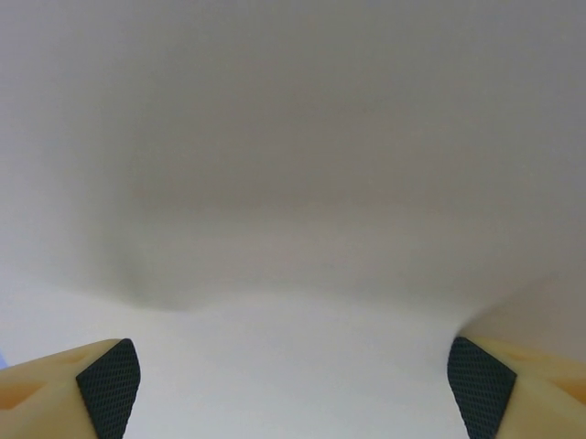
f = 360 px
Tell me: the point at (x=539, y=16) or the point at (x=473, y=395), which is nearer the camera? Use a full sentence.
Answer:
In the depth comparison of the point at (x=539, y=16) and the point at (x=473, y=395), the closer one is the point at (x=539, y=16).
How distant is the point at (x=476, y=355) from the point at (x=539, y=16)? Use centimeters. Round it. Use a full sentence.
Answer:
Measured point to point, the point at (x=539, y=16) and the point at (x=476, y=355) are 7 cm apart.
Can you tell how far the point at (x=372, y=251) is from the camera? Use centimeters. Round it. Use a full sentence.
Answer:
The estimated depth of the point at (x=372, y=251) from the camera is 8 cm.
